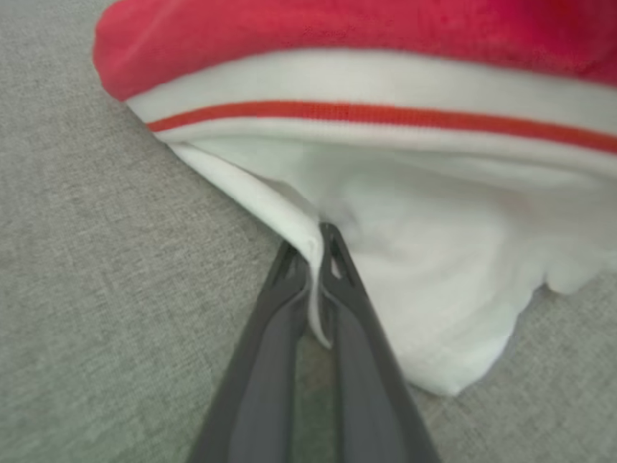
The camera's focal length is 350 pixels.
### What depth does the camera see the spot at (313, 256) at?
approx. 8.8 centimeters

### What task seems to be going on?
Gripping or handling a piece of cloth

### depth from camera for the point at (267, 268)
approx. 9.7 centimeters

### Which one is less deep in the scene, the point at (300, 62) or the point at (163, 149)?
the point at (300, 62)

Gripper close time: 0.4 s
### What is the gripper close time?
The gripper close time is 0.4 s.

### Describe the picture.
A dark gripper pinches the edge of a red and white cloth with a thin red stripe, lying on a grey surface.

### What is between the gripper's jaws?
An edge of white fabric

